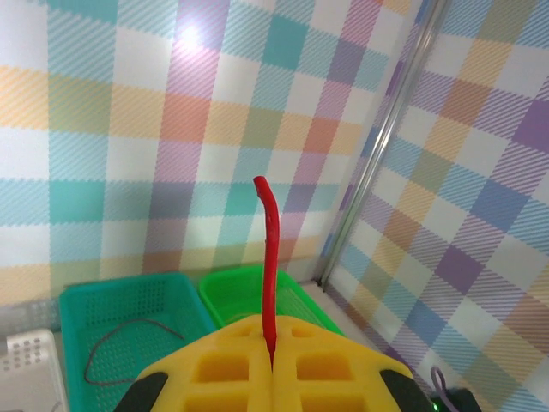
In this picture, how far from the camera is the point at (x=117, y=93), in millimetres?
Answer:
Estimated at 552 millimeters.
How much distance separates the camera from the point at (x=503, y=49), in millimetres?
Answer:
702 millimeters from the camera.
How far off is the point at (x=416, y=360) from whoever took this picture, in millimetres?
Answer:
Close to 883 millimeters.
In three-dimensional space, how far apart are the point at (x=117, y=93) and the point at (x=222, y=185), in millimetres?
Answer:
About 287 millimeters, straight-line.
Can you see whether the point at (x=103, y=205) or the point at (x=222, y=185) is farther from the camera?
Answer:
The farther one is the point at (x=222, y=185).
